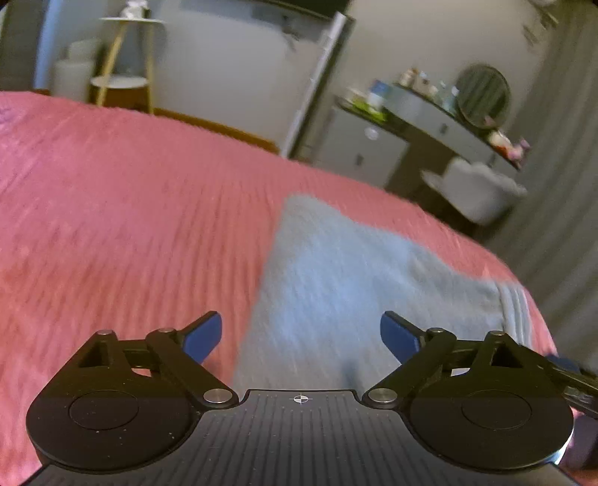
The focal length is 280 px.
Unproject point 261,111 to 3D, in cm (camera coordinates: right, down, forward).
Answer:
(-23.5, -83.9, 160.8)

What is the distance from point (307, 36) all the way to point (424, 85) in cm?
74.7

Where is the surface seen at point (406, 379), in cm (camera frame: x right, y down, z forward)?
(2.9, 3.7, 6.7)

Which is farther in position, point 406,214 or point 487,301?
point 406,214

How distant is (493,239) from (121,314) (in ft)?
5.939

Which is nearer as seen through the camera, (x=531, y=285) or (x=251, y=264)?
(x=251, y=264)

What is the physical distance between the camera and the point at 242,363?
0.564ft

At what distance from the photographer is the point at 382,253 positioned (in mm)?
269

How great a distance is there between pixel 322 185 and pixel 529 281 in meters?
1.329

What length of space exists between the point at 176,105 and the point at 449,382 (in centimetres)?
197.7

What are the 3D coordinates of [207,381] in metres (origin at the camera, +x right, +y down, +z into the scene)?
(-0.025, 0.037, 0.067)

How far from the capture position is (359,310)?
0.747ft

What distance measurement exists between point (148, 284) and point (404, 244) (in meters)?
0.258

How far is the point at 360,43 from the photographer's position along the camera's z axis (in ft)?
4.177

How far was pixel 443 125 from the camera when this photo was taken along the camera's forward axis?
1.210m

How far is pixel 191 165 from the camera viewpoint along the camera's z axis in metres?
0.357

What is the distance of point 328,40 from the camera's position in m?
1.137

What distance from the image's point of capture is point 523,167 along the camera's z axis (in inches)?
49.85

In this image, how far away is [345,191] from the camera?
471mm

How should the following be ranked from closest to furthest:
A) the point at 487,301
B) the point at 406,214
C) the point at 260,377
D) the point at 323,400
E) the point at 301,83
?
the point at 323,400 < the point at 260,377 < the point at 487,301 < the point at 406,214 < the point at 301,83

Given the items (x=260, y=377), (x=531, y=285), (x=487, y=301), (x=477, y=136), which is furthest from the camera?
(x=477, y=136)

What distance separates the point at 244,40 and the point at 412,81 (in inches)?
40.41

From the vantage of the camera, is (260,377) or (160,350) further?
(260,377)
